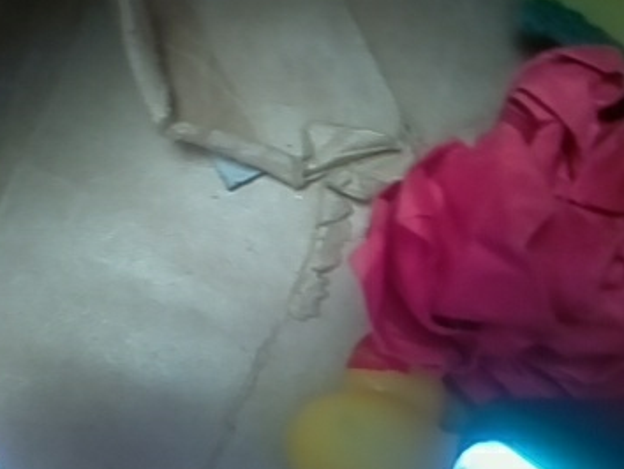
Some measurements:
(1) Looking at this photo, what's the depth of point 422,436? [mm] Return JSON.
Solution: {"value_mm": 97}
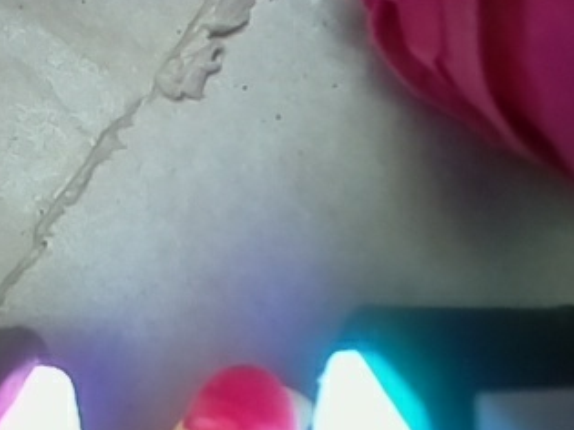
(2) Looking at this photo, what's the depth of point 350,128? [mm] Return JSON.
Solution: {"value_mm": 78}
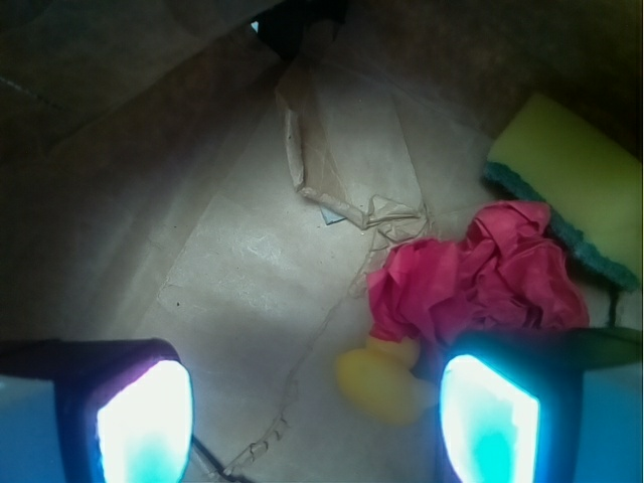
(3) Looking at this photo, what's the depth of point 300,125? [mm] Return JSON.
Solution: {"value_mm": 125}
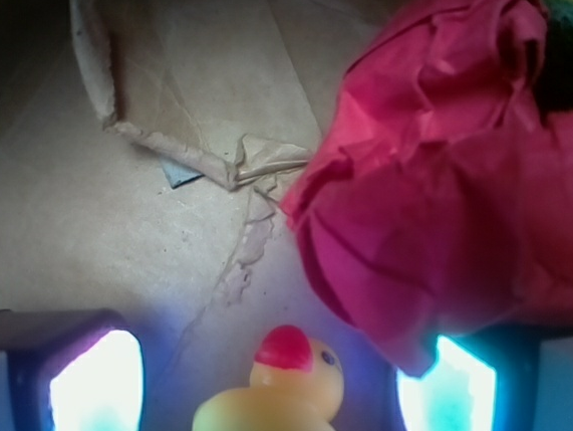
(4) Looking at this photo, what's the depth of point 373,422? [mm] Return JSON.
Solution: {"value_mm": 69}
